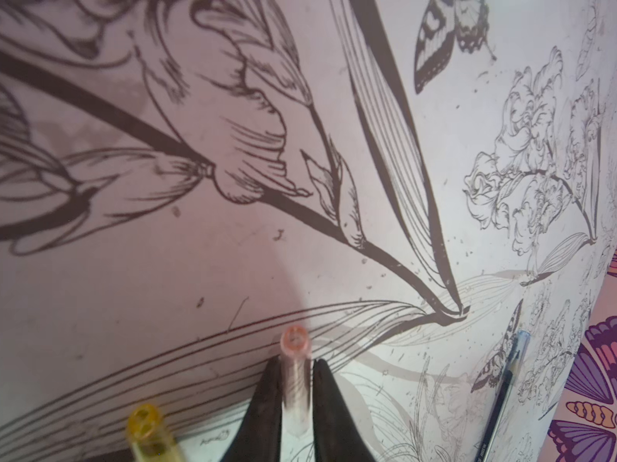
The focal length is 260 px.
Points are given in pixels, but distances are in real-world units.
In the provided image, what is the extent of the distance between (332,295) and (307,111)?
0.066 meters

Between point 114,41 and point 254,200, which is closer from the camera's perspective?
point 114,41

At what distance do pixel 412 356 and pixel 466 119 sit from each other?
12.4cm

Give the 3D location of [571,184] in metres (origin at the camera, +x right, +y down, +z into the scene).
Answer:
(0.250, -0.042, 0.256)

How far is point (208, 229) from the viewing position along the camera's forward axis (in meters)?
0.073

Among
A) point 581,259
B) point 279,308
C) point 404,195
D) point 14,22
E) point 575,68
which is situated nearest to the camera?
point 14,22

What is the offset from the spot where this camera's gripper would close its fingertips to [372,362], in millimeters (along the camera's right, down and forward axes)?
(35, 13, 35)

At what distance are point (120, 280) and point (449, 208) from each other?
148mm

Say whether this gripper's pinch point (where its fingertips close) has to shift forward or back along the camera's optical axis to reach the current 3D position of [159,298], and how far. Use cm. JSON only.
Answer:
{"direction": "back", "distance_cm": 2.7}

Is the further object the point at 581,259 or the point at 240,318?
the point at 581,259

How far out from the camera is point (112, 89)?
0.055 metres

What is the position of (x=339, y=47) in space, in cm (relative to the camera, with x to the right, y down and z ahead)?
(1.0, -5.7, 8.5)

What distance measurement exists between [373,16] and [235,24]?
52 millimetres

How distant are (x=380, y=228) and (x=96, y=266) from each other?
98 mm

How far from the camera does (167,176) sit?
0.065m

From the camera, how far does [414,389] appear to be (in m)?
0.162

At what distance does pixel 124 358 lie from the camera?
0.068 meters

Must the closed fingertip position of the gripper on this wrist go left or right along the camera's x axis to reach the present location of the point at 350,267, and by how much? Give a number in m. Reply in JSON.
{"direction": "right", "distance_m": 0.021}

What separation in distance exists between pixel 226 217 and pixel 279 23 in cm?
5.4

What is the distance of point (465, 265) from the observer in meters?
0.166

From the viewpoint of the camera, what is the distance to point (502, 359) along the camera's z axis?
245 millimetres

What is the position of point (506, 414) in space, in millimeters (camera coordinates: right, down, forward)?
(212, 184, 290)

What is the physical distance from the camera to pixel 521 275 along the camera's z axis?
22.8cm

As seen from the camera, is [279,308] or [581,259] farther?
[581,259]

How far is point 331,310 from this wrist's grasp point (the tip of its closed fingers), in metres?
0.025

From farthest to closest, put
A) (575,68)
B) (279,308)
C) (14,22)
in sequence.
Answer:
(575,68)
(279,308)
(14,22)

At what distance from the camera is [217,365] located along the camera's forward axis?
0.274ft
